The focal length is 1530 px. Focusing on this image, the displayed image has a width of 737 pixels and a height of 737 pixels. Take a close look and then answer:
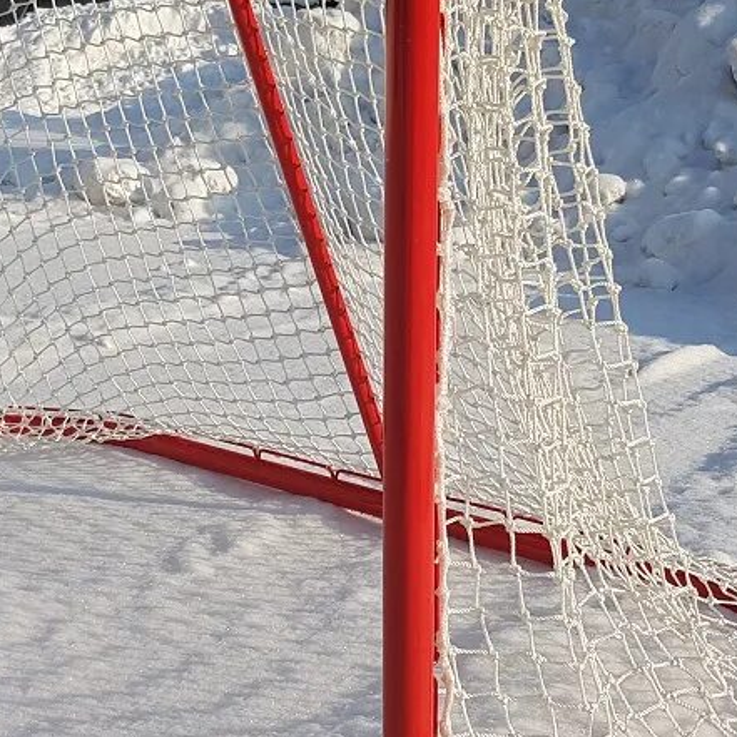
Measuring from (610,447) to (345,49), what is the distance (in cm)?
143

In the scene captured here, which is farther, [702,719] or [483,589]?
[483,589]

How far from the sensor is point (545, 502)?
206 centimetres

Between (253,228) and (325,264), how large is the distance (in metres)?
3.03

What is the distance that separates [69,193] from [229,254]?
103cm

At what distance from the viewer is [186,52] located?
14.0 feet

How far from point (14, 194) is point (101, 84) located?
264 cm

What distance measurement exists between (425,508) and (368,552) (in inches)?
50.6

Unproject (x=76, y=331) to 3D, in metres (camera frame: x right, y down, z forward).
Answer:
(-0.88, -0.11, 4.57)

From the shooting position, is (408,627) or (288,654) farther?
(288,654)

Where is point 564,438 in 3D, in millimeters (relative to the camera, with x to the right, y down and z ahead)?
(266, 95, 2149)

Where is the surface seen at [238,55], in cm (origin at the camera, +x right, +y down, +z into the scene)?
(-28, -69, 332)

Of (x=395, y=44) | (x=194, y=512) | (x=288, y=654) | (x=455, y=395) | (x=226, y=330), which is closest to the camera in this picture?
(x=395, y=44)

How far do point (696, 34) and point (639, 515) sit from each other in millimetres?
4944

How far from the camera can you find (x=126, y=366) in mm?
4276

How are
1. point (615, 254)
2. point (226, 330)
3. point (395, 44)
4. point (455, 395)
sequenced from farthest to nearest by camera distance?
1. point (615, 254)
2. point (226, 330)
3. point (455, 395)
4. point (395, 44)

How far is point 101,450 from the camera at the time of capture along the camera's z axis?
3.51 metres

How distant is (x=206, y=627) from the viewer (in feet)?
8.35

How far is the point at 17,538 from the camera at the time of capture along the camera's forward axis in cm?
290

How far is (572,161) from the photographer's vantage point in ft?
6.72

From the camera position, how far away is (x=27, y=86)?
12.0 feet

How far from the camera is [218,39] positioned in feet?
12.2

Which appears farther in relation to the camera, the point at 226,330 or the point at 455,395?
the point at 226,330
